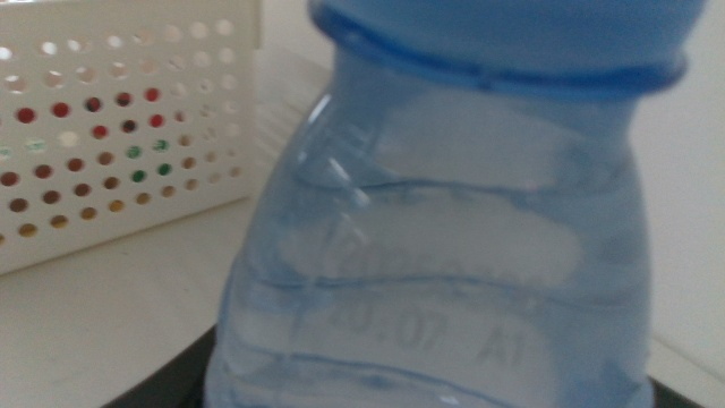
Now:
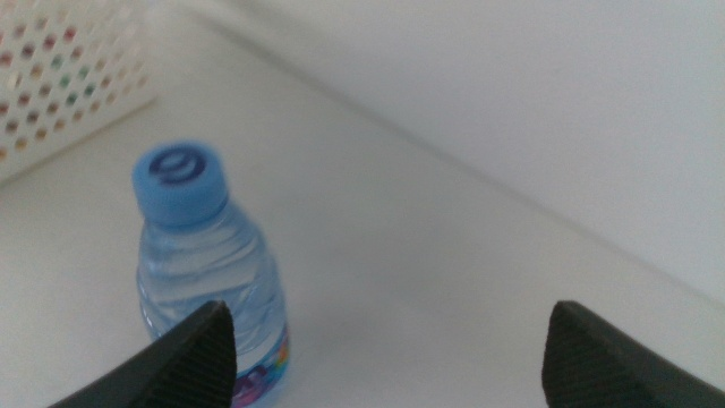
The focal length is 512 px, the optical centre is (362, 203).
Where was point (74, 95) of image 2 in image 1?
[143, 171]
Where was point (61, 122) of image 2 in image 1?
[120, 203]
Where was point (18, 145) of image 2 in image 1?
[55, 223]
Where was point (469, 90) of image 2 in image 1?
out of view
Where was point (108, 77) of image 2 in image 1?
[192, 158]
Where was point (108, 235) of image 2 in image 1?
[127, 375]
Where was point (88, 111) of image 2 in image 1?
[159, 195]
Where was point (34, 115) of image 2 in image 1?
[86, 186]
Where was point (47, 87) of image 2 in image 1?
[110, 154]
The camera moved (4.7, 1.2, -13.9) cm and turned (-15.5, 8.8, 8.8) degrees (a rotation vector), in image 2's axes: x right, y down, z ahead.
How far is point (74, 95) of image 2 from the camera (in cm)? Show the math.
In image 1: (143, 171)
Lens distortion: small
With the camera's turn undone = (143, 171) rotated by (15.5, -8.8, -8.8) degrees = (14, 63)
Parallax in x = 14 − 74 = -60 px
Pixels from centre = 14 − 362 = -348 px
Depth = (focal length × move right − pixels from centre × move ahead) / parallax = (512 × 4.7 − (-348) × (-13.9)) / (-60) = (2406.4 − 4837.2) / (-60) = -2430.8 / (-60) = 40.5 cm
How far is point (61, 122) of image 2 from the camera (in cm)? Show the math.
In image 1: (120, 203)
Lens distortion: small
With the camera's turn undone = (120, 203) rotated by (15.5, -8.8, -8.8) degrees = (-2, 104)
Parallax in x = -2 − 61 = -63 px
Pixels from centre = -2 − 362 = -364 px
Depth = (focal length × move right − pixels from centre × move ahead) / parallax = (512 × 4.7 − (-364) × (-13.9)) / (-63) = (2406.4 − 5059.6) / (-63) = -2653.2 / (-63) = 42.1 cm
